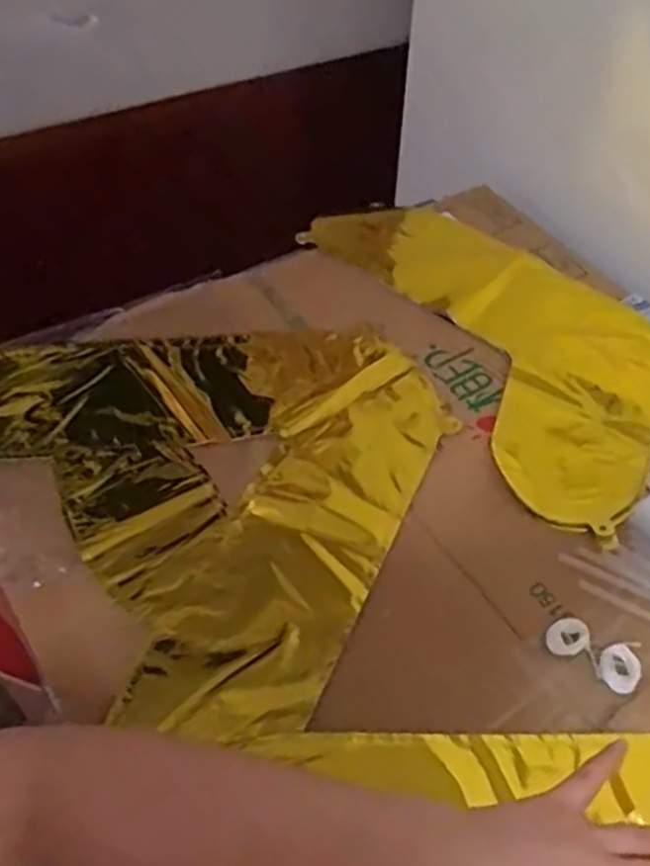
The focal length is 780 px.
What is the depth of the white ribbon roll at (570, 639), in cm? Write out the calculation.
Endpoints: (545, 637), (590, 637)
Physical size: about 2.9 cm
Size in pixels = 590 - 545 = 45 px
Distance from the camera = focal length * physical size / size in pixels = 780 * 2.9 / 45 = 50.3 cm
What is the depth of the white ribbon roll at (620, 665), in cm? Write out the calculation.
Endpoints: (621, 642), (621, 695)
Physical size: about 3.3 cm
Size in pixels = 695 - 642 = 53 px
Distance from the camera = focal length * physical size / size in pixels = 780 * 3.3 / 53 = 48.6 cm
